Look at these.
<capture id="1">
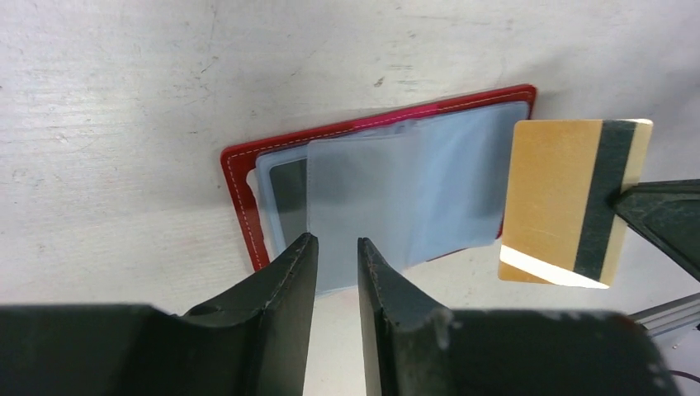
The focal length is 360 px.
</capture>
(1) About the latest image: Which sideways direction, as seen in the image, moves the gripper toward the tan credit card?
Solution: Right
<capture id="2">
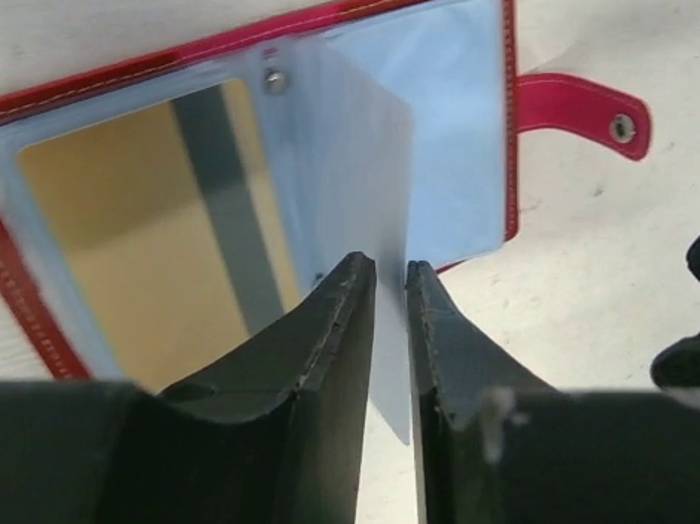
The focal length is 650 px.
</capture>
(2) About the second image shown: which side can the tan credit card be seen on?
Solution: Left
